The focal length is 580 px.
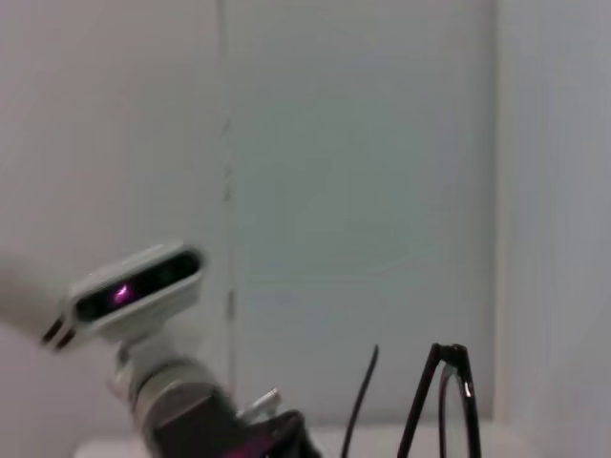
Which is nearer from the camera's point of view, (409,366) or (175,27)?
(175,27)

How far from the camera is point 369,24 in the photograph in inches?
30.99

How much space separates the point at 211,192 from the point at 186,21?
22.1 cm

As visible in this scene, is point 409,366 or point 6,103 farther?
point 409,366

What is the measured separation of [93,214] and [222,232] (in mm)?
170

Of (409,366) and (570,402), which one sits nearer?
(570,402)

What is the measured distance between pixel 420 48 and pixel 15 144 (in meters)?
0.551

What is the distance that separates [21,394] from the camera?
0.765 m

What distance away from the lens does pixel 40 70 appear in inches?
28.58

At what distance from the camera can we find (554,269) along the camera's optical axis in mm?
766

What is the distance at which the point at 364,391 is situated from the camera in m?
0.875

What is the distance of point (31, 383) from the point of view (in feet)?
2.517

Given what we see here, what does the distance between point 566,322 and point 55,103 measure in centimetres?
70.7

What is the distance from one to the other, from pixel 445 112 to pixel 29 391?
2.257ft

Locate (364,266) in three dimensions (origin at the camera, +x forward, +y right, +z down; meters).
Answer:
(0.854, 0.077, 0.053)

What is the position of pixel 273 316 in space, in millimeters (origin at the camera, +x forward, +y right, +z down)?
(833, -56, 124)

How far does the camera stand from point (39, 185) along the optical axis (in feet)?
2.454

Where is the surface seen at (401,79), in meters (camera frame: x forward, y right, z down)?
(0.819, 0.126, -0.214)

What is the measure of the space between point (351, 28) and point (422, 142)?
0.627 feet

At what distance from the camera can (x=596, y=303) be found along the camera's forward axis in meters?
0.684

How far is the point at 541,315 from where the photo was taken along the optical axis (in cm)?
80.2
